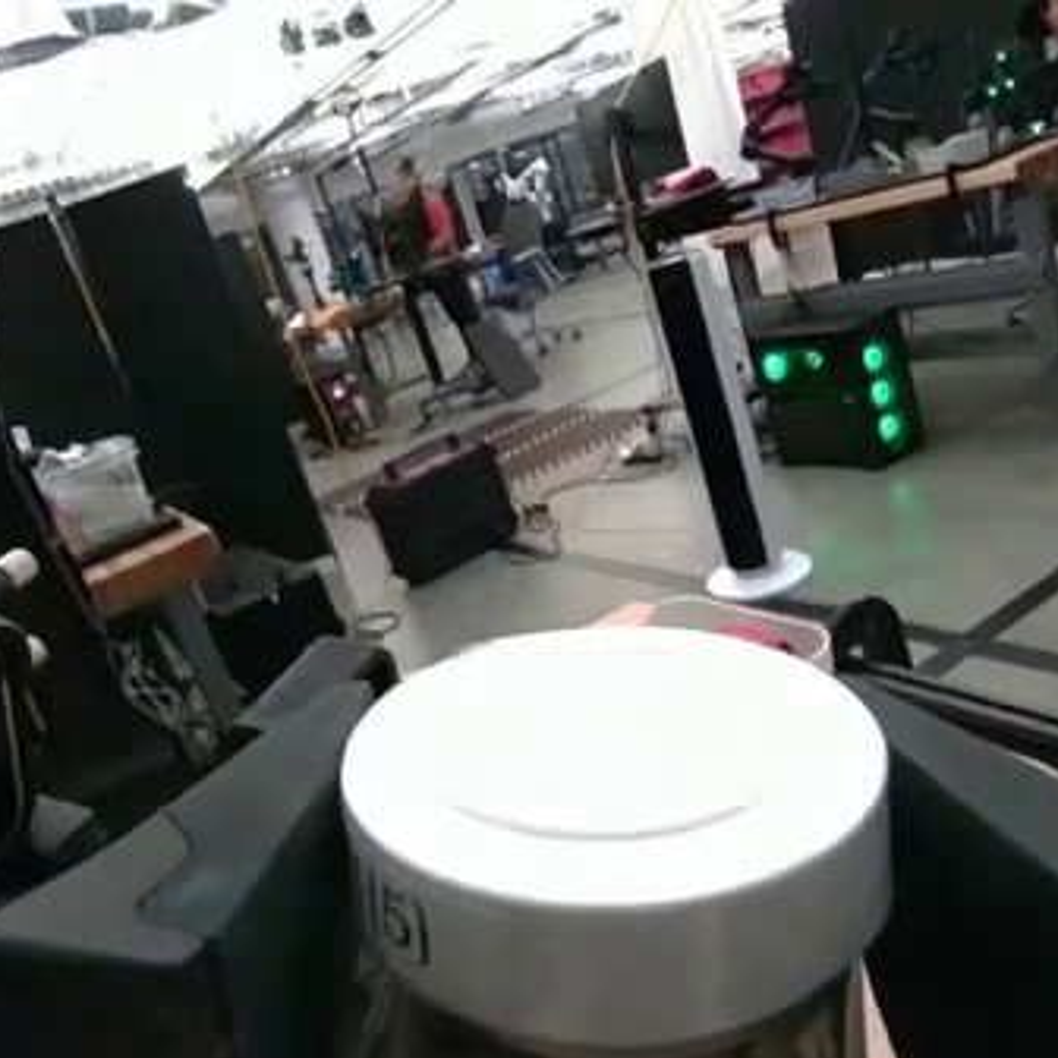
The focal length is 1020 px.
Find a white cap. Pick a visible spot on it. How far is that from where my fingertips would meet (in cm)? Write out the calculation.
Where the fingertips would meet: pixel (584, 730), depth ≈ 10.9 cm
White cap: pixel (621, 839), depth ≈ 7.5 cm
Forward = object depth − fingertip depth = 7.5 − 10.9 = -3.4 cm
Right of the fingertips ≈ -0.1 cm
Down from the fingertips ≈ 0.2 cm
Straight-line distance = √(forward² + right² + down²) = √((-3.4)² + (-0.1)² + 0.2²) = 3.4 cm
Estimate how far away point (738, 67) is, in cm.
480.1
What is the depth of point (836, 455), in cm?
395.6
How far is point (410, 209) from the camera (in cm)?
559.0
